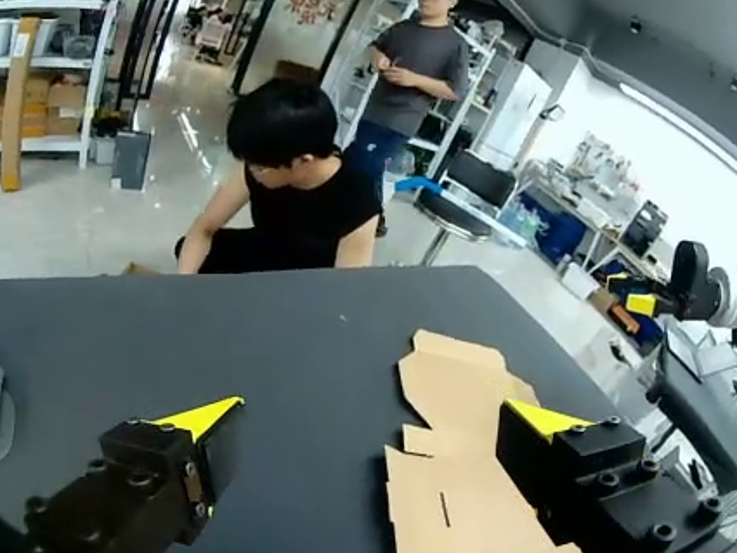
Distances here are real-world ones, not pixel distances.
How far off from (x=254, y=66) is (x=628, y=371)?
3860 millimetres

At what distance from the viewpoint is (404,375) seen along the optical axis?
0.480m

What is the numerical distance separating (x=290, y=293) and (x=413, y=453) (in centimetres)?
28.1

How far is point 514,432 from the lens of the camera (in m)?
0.094

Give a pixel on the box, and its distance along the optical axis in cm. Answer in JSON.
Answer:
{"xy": [469, 455], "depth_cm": 40.9}

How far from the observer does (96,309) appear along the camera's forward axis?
1.127 ft

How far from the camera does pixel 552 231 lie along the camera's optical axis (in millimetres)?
4118

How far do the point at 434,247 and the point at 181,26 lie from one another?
4044 mm

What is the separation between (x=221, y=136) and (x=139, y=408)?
326.5 centimetres

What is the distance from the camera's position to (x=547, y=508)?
2.78 inches

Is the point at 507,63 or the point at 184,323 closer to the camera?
the point at 184,323

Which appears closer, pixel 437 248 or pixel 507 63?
pixel 437 248

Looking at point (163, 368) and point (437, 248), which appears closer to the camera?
point (163, 368)

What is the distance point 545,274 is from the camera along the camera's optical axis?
3.696m

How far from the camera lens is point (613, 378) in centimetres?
183.3

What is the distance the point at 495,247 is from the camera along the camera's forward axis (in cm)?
362.7

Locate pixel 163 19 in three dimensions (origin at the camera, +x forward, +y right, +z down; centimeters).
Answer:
(164.7, -132.4, -164.3)

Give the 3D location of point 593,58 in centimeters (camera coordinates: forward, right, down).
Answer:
(348.0, 293.0, -285.4)
